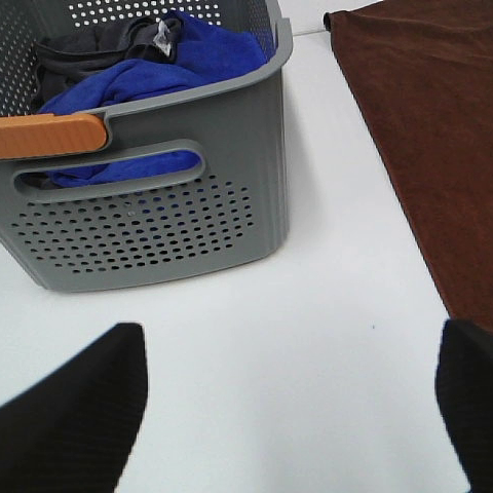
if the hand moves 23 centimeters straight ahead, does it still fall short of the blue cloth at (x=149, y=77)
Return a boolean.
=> True
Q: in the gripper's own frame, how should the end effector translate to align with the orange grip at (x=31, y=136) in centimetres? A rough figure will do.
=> The move is 14 centimeters to the left and 2 centimeters up.
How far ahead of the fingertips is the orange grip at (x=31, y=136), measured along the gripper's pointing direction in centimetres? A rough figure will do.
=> Roughly 19 centimeters.
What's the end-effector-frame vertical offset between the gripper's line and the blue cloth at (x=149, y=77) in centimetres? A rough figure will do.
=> Around 3 centimeters up, I think.
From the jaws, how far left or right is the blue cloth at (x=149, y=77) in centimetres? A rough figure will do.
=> Maybe 13 centimeters to the left.
